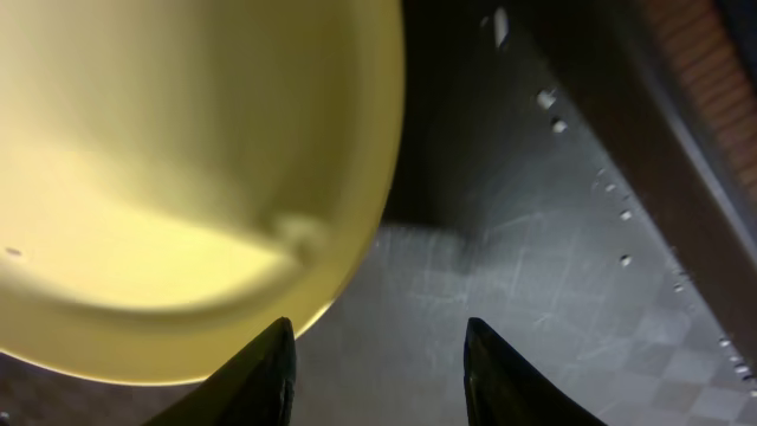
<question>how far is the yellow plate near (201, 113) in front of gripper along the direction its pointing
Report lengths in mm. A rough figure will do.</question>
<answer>34 millimetres in the pointing direction.</answer>
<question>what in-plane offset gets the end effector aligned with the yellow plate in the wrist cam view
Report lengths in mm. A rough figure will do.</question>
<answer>It needs 48 millimetres left and 52 millimetres up.</answer>
